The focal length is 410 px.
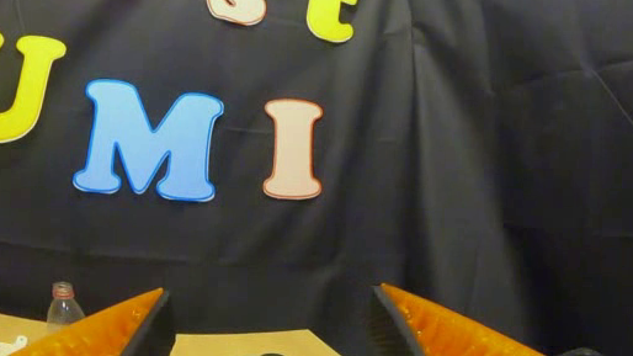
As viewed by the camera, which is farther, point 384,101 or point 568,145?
point 384,101

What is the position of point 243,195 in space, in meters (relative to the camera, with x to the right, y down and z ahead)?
(-0.189, 0.053, 1.018)

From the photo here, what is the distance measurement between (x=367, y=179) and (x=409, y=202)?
0.146 m

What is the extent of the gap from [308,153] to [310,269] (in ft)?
1.194

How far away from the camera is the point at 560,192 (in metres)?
0.769

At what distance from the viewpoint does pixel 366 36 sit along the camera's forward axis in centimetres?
123.1

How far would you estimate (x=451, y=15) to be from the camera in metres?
1.153

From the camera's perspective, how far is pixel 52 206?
80.9cm

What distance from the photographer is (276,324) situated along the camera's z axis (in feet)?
3.317

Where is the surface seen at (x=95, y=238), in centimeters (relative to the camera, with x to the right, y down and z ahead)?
(-53.1, 18.5, 85.4)

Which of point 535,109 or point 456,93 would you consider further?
point 456,93

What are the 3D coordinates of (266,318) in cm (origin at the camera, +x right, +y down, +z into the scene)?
(-12.3, 43.2, 100.2)

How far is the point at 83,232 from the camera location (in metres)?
0.841

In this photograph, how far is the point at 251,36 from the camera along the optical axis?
3.500 feet

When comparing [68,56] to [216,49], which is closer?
[68,56]

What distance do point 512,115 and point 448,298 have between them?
0.538 meters

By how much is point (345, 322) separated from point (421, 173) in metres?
0.511

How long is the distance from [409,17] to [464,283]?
3.370 ft

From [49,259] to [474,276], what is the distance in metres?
1.032

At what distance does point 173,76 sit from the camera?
3.134 feet

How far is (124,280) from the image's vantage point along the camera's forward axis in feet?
2.868
